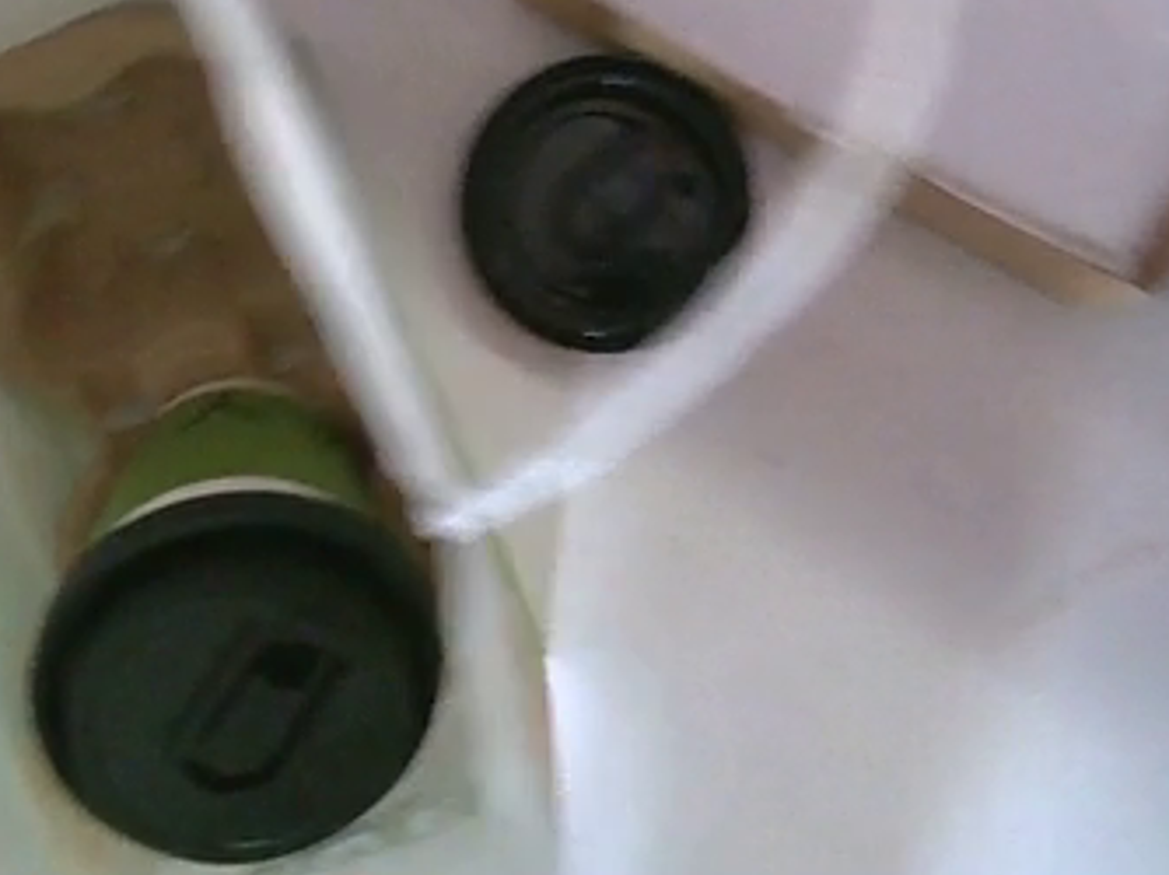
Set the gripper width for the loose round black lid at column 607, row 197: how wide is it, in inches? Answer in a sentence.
Edge to edge, the loose round black lid at column 607, row 197 spans 3.3 inches.
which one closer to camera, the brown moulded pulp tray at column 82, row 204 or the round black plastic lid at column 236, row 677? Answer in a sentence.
In the comparison between the brown moulded pulp tray at column 82, row 204 and the round black plastic lid at column 236, row 677, the closer to the camera is the round black plastic lid.
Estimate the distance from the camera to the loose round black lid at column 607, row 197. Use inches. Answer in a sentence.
Measured from the camera, the loose round black lid at column 607, row 197 is 16.9 inches away.
